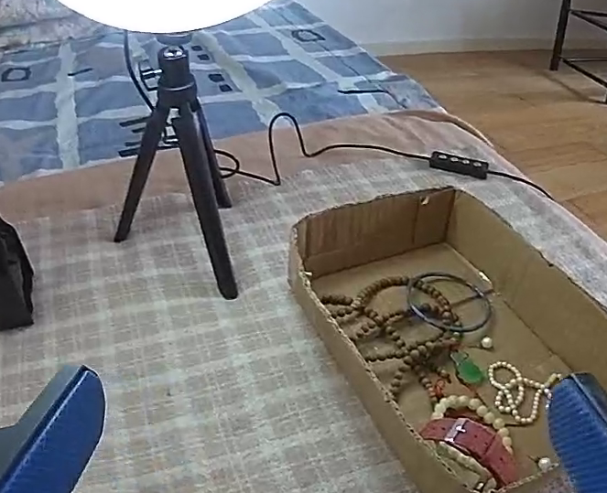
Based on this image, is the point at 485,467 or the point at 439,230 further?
the point at 439,230

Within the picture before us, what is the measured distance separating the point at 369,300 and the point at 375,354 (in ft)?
0.189

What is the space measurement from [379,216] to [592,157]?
1.185 meters

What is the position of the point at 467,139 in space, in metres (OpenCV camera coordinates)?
(0.217, -0.141, 0.716)

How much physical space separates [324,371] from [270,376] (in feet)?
0.129

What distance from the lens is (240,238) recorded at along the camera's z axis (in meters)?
0.530

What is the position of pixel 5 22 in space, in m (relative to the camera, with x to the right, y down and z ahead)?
(-0.622, -0.454, 0.983)

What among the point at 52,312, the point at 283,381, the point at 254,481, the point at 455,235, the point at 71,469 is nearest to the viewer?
the point at 71,469

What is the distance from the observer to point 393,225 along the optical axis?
0.487 meters

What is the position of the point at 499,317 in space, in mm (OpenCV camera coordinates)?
(160, 60, 442)

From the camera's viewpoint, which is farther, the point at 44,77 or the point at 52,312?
the point at 44,77

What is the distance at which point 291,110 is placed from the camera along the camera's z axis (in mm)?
789

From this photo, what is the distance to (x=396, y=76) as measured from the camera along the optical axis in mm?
913

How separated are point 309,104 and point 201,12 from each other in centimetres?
43.8

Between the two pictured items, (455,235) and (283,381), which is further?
(455,235)

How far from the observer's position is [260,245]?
522 millimetres

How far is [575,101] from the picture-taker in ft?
5.545

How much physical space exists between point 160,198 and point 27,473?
0.520 meters

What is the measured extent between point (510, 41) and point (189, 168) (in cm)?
200.6

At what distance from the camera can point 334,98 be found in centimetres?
82.9

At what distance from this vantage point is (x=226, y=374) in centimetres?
40.0

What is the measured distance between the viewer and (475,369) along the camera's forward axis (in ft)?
1.304

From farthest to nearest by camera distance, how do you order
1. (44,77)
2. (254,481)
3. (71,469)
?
(44,77)
(254,481)
(71,469)
